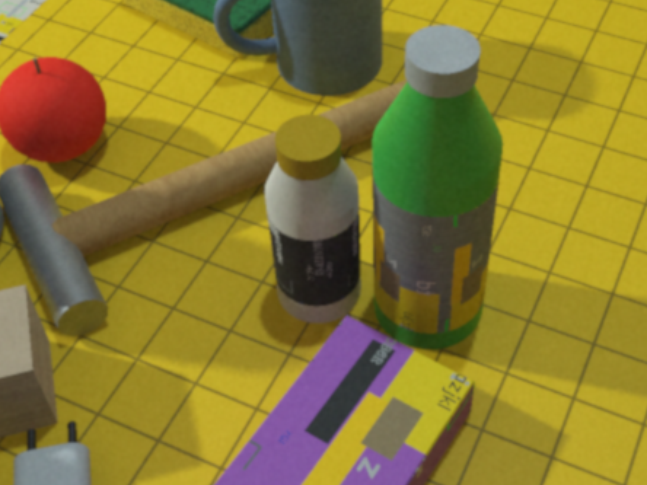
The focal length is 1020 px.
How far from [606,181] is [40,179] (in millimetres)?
327

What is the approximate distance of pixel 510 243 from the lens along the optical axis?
56.6 centimetres

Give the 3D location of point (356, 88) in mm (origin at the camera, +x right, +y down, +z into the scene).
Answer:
(21, -99, 649)

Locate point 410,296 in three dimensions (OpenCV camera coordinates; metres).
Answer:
(0.042, 0.026, 0.493)

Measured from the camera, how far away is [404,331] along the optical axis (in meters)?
0.518

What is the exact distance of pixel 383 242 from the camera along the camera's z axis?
478 millimetres

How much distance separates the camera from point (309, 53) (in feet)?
2.045

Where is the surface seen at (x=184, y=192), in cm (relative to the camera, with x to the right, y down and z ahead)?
(-7.8, -2.8, 57.1)

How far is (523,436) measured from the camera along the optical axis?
1.610 feet

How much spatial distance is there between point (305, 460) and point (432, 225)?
4.67 inches

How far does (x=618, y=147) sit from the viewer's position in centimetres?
60.9

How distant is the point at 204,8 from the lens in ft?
2.191

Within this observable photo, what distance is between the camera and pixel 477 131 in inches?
16.71

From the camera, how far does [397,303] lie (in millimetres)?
504
